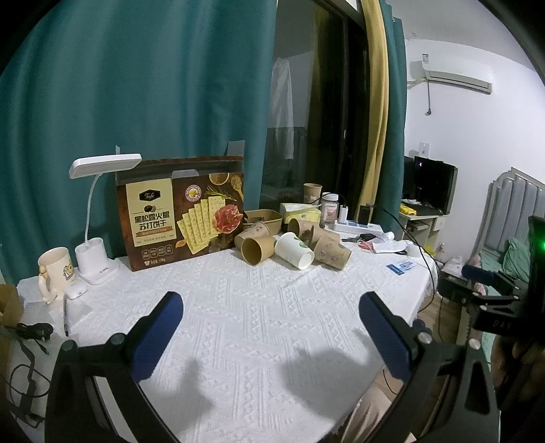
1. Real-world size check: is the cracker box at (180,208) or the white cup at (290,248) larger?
cracker box
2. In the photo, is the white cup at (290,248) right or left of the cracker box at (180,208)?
right
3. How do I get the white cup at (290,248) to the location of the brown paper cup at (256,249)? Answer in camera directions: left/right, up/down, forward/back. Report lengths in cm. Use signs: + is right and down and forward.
(-8.4, +0.6, +2.8)
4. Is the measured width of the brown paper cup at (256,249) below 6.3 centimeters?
No
